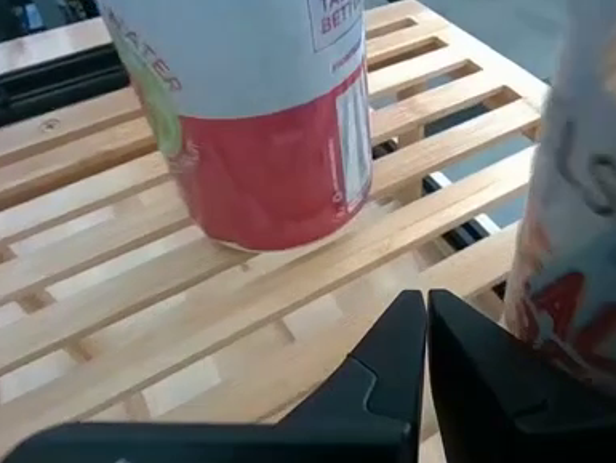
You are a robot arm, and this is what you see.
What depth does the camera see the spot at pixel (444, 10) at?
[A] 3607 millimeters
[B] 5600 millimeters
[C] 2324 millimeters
[C]
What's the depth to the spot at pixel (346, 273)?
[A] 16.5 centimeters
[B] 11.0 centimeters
[A]
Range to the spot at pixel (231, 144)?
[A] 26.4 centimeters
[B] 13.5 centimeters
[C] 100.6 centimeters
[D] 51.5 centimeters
[B]
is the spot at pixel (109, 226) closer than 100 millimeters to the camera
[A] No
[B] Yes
[A]
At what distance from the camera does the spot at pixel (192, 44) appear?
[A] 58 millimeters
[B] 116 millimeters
[B]
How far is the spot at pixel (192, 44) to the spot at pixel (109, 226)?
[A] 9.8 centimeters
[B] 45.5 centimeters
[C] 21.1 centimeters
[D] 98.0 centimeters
[A]
